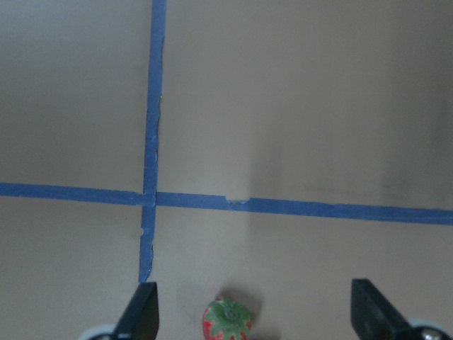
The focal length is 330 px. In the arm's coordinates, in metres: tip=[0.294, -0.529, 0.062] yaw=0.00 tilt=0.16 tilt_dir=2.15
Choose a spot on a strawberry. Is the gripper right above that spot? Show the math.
Strawberry: pixel (227, 321)
Where the gripper would land: (254, 257)
Error right in the image ~ -0.017 m
Error up in the image ~ -0.035 m
Image right, in the arm's axes = (cos(yaw), sin(yaw)) = (cos(0.00), sin(0.00)) = (1.000, 0.000)
Image up, in the arm's axes = (-sin(yaw), cos(yaw)) = (0.000, 1.000)
Move = error right * image right + error up * image up = -0.017 * (1.000, 0.000) + (-0.035) * (0.000, 1.000) = (-0.017, -0.035) m
Goal = tip + move = (0.294, -0.529) + (-0.017, -0.035) = (0.277, -0.564) m
Length of the move = sqrt((-0.017)**2 + (-0.035)**2) = 0.039 m
Lined up (within 0.02 m)? 0.039 >= 0.02, so no
